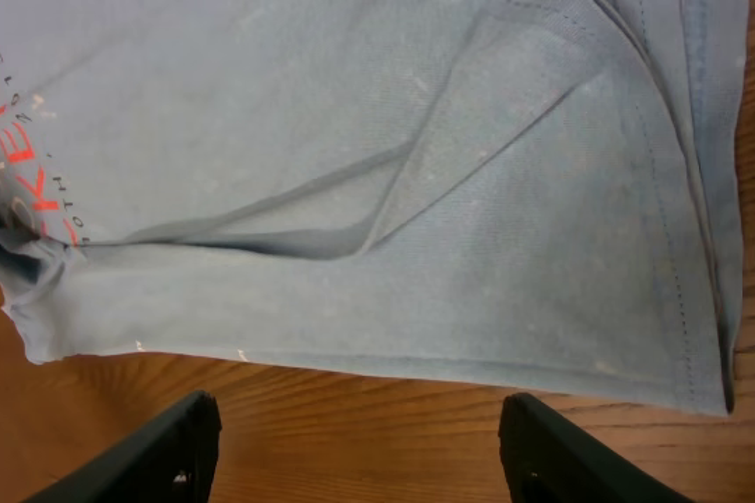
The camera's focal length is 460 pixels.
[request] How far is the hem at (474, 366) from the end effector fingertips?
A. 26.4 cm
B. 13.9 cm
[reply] B
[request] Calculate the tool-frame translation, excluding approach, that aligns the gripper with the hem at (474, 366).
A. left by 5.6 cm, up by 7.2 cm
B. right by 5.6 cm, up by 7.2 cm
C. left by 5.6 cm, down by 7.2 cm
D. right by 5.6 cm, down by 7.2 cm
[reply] D
